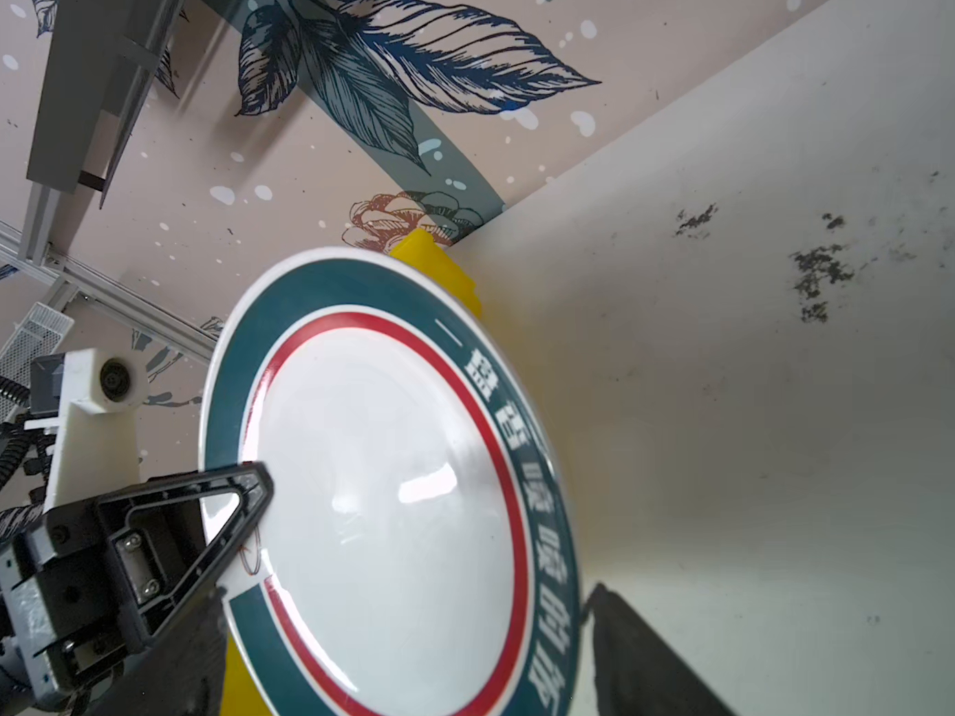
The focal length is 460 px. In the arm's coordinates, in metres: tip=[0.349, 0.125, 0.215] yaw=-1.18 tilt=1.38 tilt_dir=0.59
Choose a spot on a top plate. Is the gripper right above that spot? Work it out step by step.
Top plate: pixel (400, 584)
Going straight down, the gripper lands at: (544, 667)
Error right in the picture ≈ -0.050 m
Error up in the picture ≈ 0.033 m
Picture right, in the arm's axes = (cos(yaw), sin(yaw)) = (cos(-1.18), sin(-1.18)) = (0.381, -0.925)
Picture up, in the arm's axes = (-sin(yaw), cos(yaw)) = (0.925, 0.381)
Move = error right × picture right + error up × picture up = -0.050 × (0.381, -0.925) + 0.033 × (0.925, 0.381) = (0.011, 0.059) m
New position = tip + move = (0.349, 0.125) + (0.011, 0.059) = (0.360, 0.184) m
Length of the move = √(0.011² + 0.059²) = 0.060 m
Lined up (within 0.02 m)? 0.060 ≥ 0.02, so no
